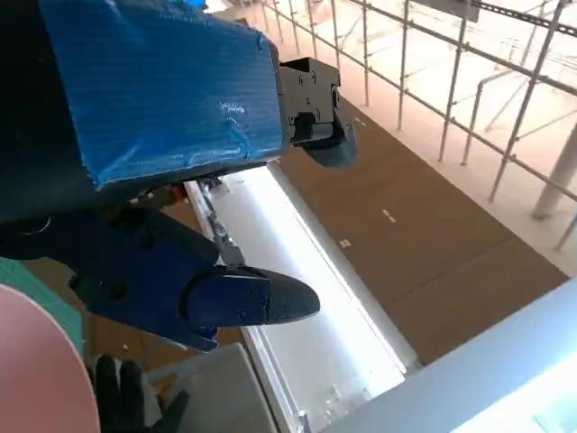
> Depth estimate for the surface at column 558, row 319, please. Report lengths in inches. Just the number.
43.0
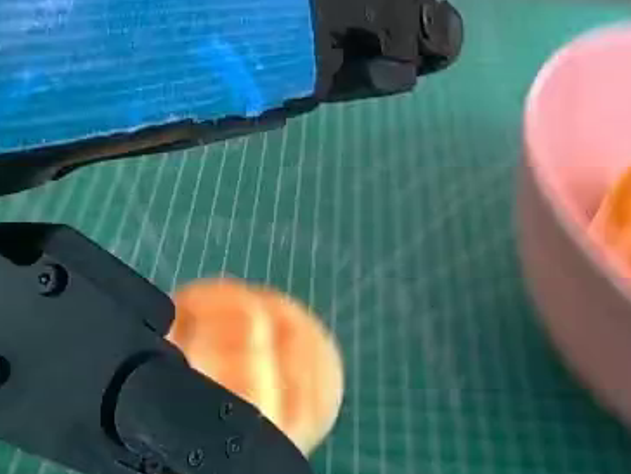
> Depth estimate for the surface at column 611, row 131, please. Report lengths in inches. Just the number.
11.5
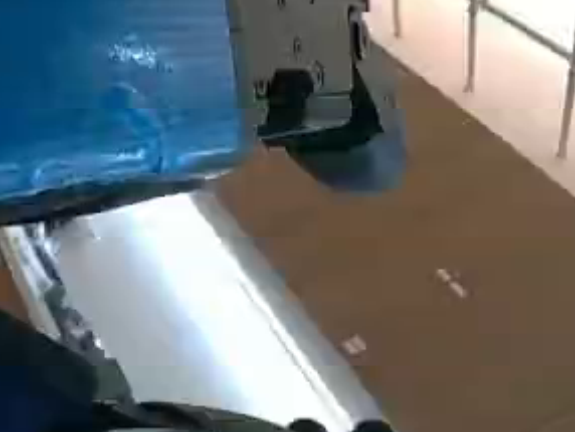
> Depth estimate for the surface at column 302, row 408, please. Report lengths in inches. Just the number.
91.8
